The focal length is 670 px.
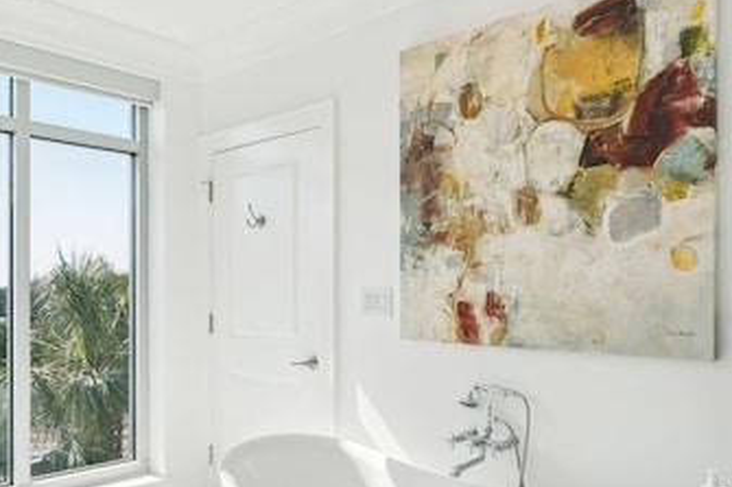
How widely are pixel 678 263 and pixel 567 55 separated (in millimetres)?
795

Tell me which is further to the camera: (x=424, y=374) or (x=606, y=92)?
(x=424, y=374)

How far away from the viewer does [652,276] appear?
2019 millimetres

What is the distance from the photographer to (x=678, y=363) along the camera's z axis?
1985 mm

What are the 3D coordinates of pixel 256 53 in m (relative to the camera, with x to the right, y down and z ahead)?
(-0.55, -0.96, 3.51)

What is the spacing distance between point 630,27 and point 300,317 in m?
1.91

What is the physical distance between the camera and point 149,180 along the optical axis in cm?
384

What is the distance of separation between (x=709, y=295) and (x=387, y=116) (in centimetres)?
149

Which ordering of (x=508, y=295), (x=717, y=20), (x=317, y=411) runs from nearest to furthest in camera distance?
(x=717, y=20) < (x=508, y=295) < (x=317, y=411)

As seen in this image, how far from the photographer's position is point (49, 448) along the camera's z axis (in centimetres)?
338

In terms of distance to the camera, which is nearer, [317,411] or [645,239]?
[645,239]

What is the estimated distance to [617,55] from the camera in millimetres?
2151

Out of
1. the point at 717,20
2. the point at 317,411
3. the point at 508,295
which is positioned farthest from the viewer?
the point at 317,411

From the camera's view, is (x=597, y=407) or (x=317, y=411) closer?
(x=597, y=407)

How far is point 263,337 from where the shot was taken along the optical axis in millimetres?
3444

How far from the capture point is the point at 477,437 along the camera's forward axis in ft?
7.83

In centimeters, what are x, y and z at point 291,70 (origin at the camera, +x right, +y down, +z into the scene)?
(-36, -83, 335)

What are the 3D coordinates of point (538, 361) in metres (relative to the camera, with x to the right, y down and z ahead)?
(0.62, 0.42, 2.33)

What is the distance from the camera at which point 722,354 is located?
1.90 metres

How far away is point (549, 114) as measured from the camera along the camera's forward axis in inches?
90.8

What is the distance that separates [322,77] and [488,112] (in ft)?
3.27

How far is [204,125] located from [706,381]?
2.95 m

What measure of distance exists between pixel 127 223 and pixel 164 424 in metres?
1.14
